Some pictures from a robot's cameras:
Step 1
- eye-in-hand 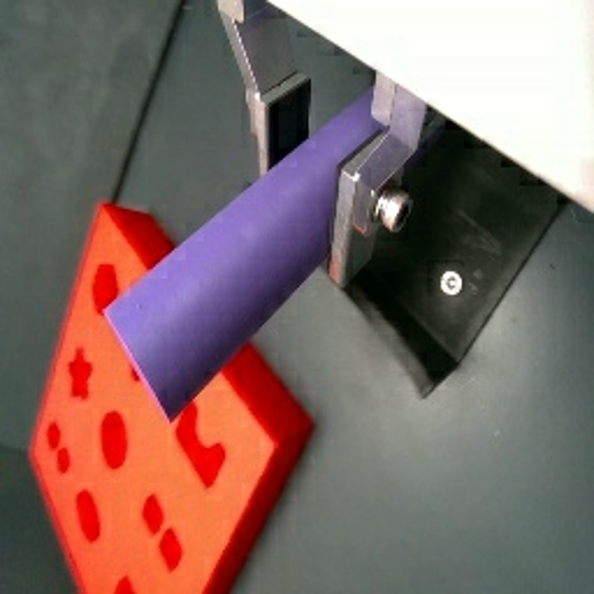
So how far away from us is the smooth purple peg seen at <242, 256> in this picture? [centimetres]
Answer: 12.6
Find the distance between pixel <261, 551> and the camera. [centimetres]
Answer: 28.0
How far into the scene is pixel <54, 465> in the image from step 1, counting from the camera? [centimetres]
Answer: 35.4
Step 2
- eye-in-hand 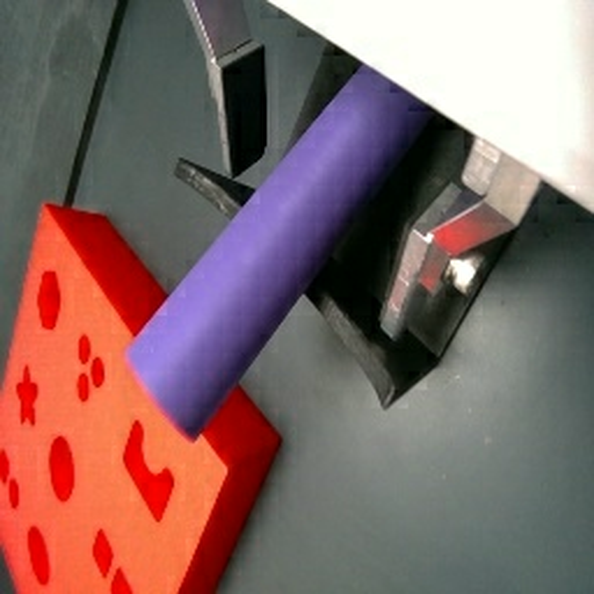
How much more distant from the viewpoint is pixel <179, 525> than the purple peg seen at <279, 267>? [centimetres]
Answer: 7.9
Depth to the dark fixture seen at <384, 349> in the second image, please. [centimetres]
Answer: 13.3
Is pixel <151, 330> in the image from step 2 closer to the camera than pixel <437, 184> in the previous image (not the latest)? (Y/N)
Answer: Y
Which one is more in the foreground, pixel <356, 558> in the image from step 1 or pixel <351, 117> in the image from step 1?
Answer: pixel <351, 117> in the image from step 1
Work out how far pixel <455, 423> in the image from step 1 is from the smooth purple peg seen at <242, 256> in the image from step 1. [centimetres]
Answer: 15.3
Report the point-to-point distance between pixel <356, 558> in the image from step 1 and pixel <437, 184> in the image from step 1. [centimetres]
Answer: 18.5
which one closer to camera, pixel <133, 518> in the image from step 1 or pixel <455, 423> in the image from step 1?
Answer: pixel <455, 423> in the image from step 1
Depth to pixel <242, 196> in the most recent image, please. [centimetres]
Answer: 17.7
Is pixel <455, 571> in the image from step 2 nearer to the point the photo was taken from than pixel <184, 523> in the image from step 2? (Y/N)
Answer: Y
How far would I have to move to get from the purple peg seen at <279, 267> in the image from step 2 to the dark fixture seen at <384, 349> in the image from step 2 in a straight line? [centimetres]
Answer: 4.5
